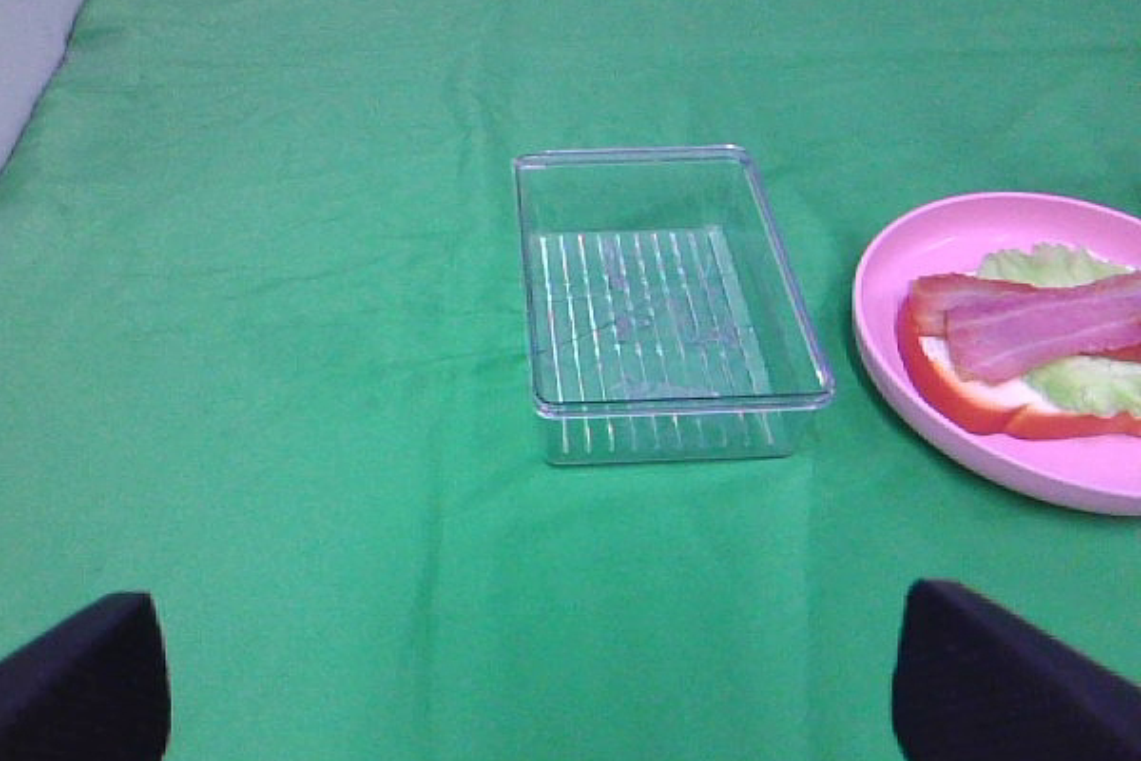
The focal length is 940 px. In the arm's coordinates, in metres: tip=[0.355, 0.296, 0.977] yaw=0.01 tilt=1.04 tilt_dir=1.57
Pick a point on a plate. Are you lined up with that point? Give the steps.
Plate: at (1088, 474)
Where the gripper would land if lowered straight down: below the image
Error right in the image ~ 0.267 m
Error up in the image ~ 0.196 m
Image right, in the arm's axes = (cos(yaw), sin(yaw)) = (cos(0.01), sin(0.01)) = (1.000, 0.010)
Image up, in the arm's axes = (-sin(yaw), cos(yaw)) = (-0.010, 1.000)
Move = error right * image right + error up * image up = 0.267 * (1.000, 0.010) + 0.196 * (-0.010, 1.000) = (0.265, 0.199) m
Target = tip + move = (0.355, 0.296) + (0.265, 0.199) = (0.620, 0.495) m
Distance to move = sqrt(0.265**2 + 0.199**2) = 0.331 m
Lined up (within 0.02 m)? 0.331 >= 0.02, so no
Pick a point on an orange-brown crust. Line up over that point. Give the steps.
Orange-brown crust: at (1029, 423)
Where the gripper would land if lowered straight down: below the image
Error right in the image ~ 0.244 m
Error up in the image ~ 0.220 m
Image right, in the arm's axes = (cos(yaw), sin(yaw)) = (cos(0.01), sin(0.01)) = (1.000, 0.010)
Image up, in the arm's axes = (-sin(yaw), cos(yaw)) = (-0.010, 1.000)
Move = error right * image right + error up * image up = 0.244 * (1.000, 0.010) + 0.220 * (-0.010, 1.000) = (0.242, 0.222) m
Target = tip + move = (0.355, 0.296) + (0.242, 0.222) = (0.597, 0.518) m
Distance to move = sqrt(0.242**2 + 0.222**2) = 0.328 m
Lined up before moving (within 0.02 m)? 0.328 >= 0.02, so no
